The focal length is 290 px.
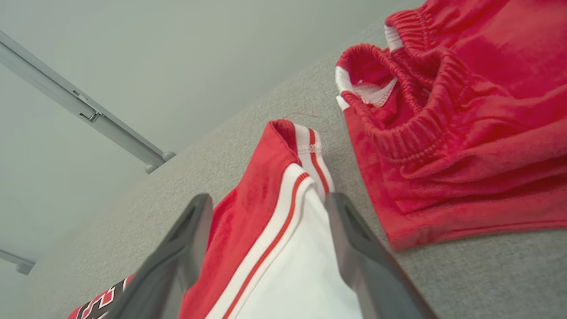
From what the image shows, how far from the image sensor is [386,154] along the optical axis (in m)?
0.135

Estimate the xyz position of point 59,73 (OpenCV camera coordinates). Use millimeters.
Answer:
(-491, -190, 604)

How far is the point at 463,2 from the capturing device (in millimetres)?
185

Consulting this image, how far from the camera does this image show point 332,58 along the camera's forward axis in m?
0.296

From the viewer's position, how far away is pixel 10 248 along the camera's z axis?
107.1cm

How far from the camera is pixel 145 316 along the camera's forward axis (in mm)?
61

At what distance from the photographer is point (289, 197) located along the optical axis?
147 mm

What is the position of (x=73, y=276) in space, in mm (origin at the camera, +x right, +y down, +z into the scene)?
(-262, 145, 331)

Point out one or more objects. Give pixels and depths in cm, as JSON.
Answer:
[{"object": "striped sleeve", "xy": [279, 224], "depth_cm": 15.4}]

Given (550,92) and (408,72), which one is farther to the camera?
(408,72)

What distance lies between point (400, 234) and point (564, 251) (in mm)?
58

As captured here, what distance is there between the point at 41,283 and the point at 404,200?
0.522m

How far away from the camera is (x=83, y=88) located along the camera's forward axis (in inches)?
25.04

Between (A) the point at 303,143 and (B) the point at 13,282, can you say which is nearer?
(A) the point at 303,143

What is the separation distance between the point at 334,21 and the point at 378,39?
333mm

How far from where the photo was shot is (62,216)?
0.944 metres

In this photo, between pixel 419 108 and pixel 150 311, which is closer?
pixel 150 311

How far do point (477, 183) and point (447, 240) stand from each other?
2.9 cm
